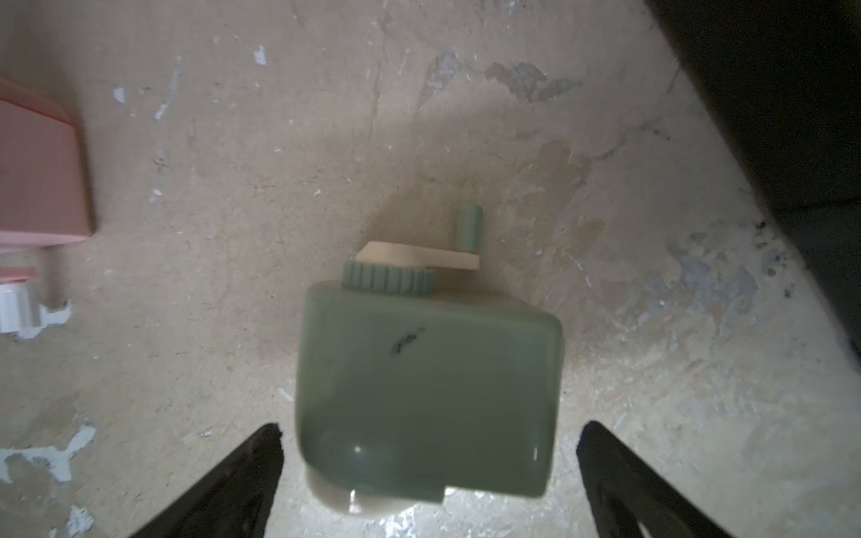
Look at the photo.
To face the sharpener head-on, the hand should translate 0.1 cm to the left and 2.5 cm up.
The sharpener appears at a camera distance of 8.5 cm.
